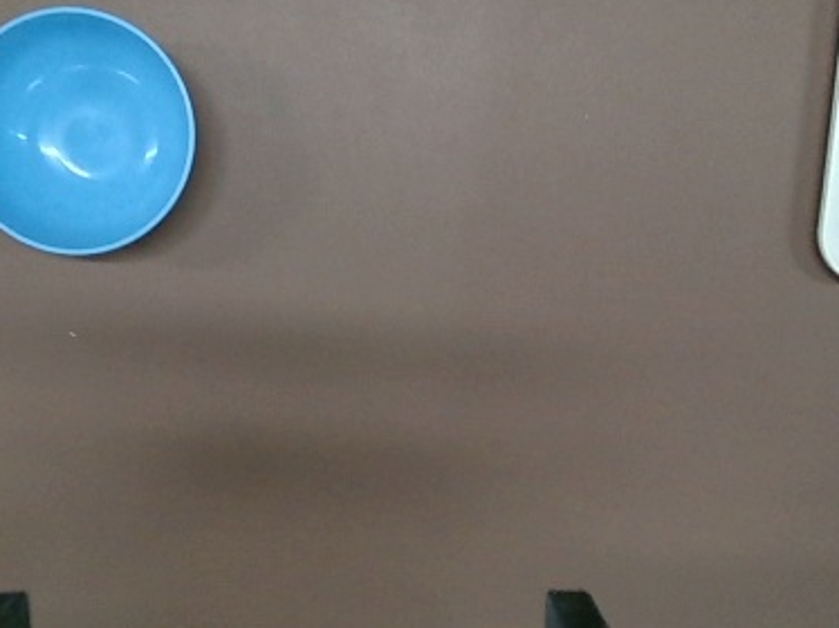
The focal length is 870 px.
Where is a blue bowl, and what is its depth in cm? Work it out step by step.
Pixel: (72, 115)
Edge pixels: (72, 7), (72, 254)
Size in pixels = 254 - 7 = 247 px
True size ≈ 13.6 cm
Depth = focal length × true size / size in pixels = 870 × 13.6 / 247 = 47.9 cm
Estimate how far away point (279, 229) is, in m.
0.534
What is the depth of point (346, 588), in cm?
56.7
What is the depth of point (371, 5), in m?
0.517
